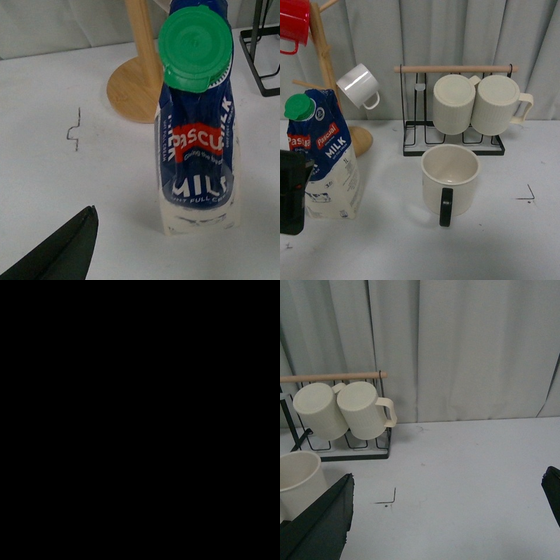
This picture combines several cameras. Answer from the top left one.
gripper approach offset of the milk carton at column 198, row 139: 4.0cm
